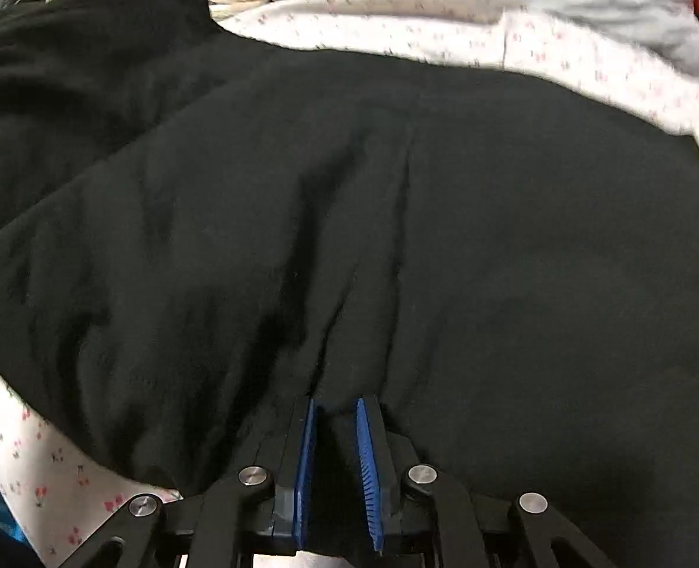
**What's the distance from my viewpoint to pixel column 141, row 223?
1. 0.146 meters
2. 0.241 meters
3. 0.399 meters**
1

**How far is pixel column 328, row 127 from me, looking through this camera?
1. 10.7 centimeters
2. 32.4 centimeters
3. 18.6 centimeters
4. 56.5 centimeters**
3

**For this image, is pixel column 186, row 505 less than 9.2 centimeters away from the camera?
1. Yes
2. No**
1

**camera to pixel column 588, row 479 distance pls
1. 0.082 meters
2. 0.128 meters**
1

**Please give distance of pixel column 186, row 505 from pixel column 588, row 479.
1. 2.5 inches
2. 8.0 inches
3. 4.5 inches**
3

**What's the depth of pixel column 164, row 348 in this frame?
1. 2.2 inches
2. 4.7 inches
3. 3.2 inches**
2

